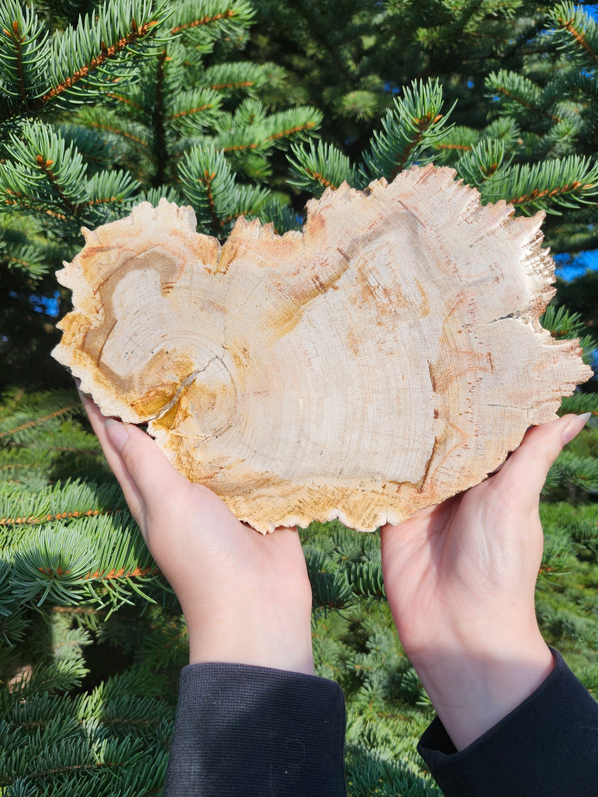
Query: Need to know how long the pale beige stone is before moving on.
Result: 25.5 cm
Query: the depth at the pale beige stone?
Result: 28.2 cm
